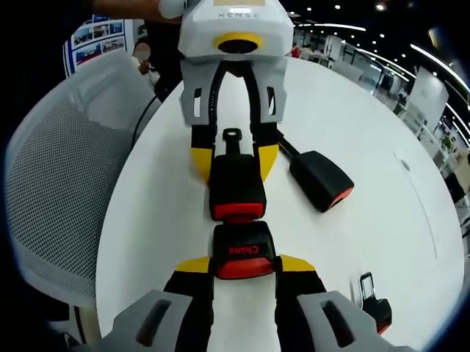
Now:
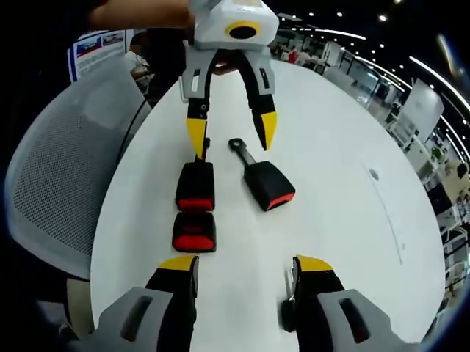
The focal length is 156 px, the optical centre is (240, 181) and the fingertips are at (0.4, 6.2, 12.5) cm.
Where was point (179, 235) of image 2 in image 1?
[224, 259]
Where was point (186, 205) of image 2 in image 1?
[224, 214]
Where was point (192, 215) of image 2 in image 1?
[235, 226]
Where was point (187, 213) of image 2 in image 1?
[228, 224]
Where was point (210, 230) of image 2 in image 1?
[268, 246]
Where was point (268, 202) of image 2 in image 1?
[330, 202]
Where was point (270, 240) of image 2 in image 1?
[332, 247]
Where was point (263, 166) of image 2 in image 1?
[313, 158]
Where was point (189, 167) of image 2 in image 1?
[220, 162]
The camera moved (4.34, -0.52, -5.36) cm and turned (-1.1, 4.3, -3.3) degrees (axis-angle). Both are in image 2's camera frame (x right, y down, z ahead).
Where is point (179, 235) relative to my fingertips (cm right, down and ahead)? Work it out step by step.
Match in image 1: (224, 259)
Lens distortion: too large to triangulate
Estimated depth ≈ 15.6 cm
Right of the camera ≈ -6.7 cm
Down from the camera ≈ 6.0 cm
From the fingertips = (right, down, depth) - fingertips = (-6.7, 6.0, 15.6) - (0.4, 6.2, 12.5) = (-7.1, -0.2, 3.1) cm
Between the fingers? no
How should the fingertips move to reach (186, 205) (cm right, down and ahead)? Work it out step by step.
Match in image 1: (224, 214)
Lens distortion: too large to triangulate
Estimated depth ≈ 18.8 cm
Right of the camera ≈ -6.8 cm
Down from the camera ≈ 3.1 cm
From the fingertips = (right, down, depth) - fingertips = (-6.8, 3.1, 18.8) - (0.4, 6.2, 12.5) = (-7.2, -3.1, 6.3) cm
Between the fingers? no
